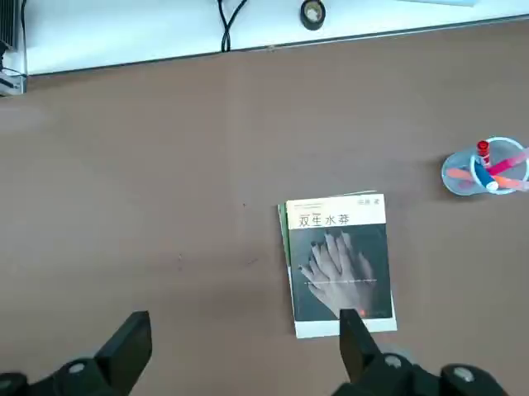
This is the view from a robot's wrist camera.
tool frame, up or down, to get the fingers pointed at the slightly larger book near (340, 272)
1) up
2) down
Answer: 2)
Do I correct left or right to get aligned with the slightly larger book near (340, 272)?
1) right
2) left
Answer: 1)
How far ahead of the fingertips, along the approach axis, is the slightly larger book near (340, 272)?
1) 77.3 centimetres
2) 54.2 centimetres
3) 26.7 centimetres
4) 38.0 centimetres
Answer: 4)
